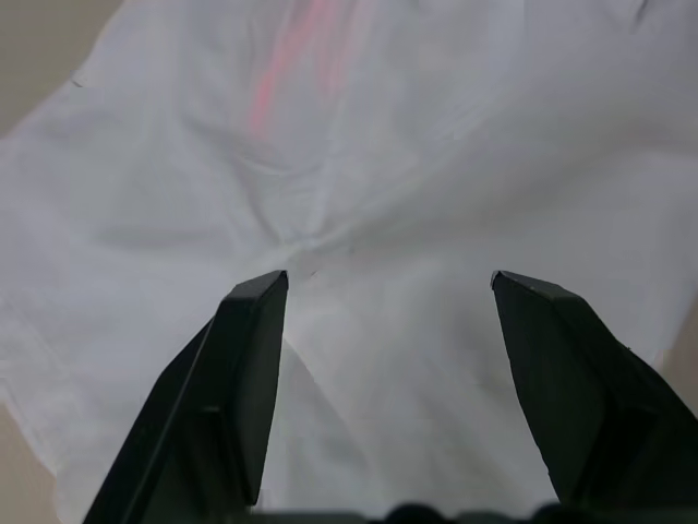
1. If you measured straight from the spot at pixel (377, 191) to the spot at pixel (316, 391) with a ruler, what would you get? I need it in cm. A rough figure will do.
Straight line: 8 cm.
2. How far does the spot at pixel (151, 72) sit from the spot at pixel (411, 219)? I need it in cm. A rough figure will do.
About 18 cm apart.
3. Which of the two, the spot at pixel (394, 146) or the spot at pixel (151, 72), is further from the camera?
It would be the spot at pixel (151, 72).
